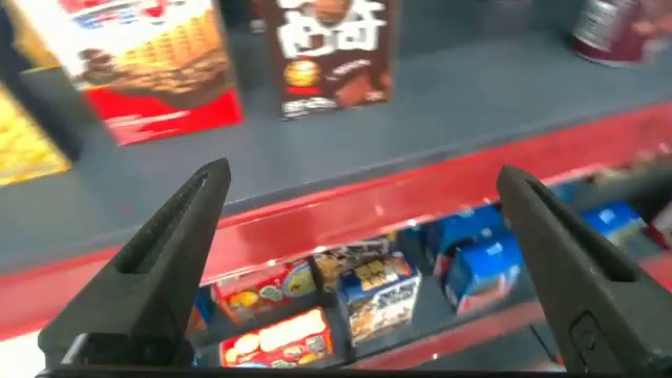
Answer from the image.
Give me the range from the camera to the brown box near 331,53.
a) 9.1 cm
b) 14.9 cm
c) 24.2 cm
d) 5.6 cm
c
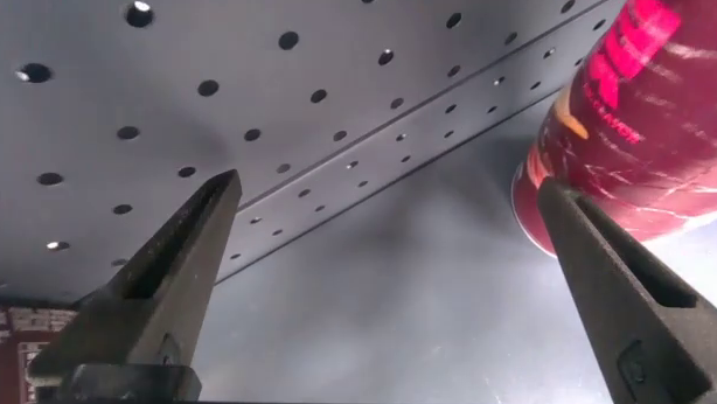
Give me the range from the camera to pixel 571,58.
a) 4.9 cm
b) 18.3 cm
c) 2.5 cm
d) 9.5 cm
b
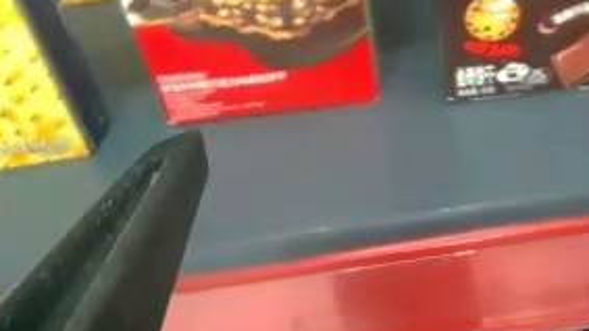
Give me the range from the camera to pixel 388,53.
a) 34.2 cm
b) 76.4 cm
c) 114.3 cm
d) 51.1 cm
a
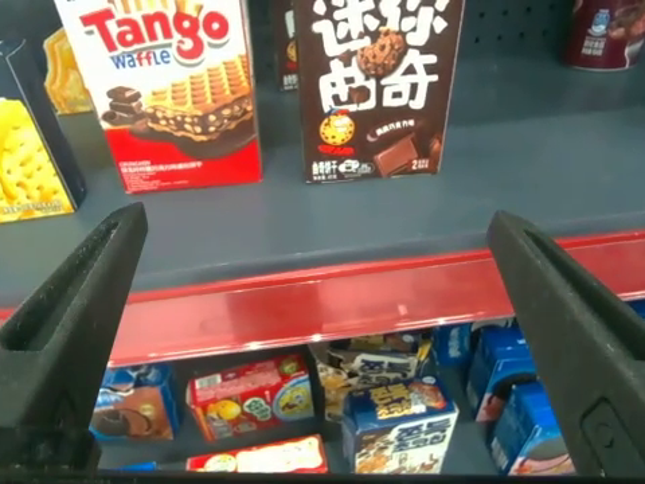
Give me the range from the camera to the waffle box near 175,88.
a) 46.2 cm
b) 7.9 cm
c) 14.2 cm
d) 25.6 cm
d
